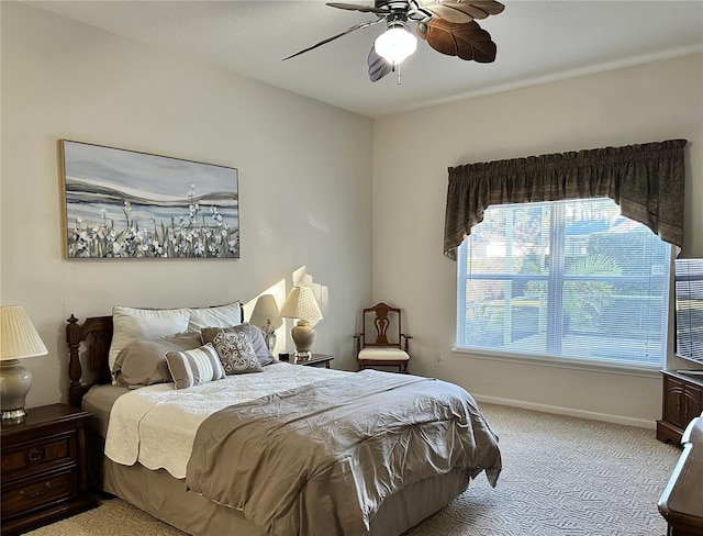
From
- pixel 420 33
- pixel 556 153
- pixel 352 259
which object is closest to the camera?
pixel 420 33

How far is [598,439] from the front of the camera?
13.0 ft

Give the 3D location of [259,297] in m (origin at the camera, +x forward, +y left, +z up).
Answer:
(4.54, 0.81, -0.26)

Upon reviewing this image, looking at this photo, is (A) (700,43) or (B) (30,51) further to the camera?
(A) (700,43)

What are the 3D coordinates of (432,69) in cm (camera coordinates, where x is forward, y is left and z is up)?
(423, -67, 163)

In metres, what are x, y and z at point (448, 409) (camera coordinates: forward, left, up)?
(2.83, -0.54, -0.78)

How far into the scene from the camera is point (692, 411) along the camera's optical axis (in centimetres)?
358

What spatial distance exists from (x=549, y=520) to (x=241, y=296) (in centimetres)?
281

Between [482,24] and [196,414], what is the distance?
300 centimetres

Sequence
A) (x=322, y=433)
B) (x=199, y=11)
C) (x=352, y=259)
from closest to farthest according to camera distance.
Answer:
1. (x=322, y=433)
2. (x=199, y=11)
3. (x=352, y=259)

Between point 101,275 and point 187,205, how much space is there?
832 mm

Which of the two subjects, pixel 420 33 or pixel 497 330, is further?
pixel 497 330

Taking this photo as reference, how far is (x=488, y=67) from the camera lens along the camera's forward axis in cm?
421

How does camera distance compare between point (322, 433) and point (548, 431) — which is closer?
point (322, 433)

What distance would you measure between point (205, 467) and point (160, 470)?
0.48 m

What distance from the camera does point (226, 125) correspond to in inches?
167

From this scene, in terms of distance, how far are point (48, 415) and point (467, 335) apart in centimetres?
371

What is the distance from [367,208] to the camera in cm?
576

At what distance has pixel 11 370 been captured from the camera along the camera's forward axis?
2742 millimetres

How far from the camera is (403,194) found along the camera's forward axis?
559 cm

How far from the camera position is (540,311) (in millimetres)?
4785

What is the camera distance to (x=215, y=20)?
333 centimetres

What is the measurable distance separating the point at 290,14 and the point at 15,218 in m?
2.07
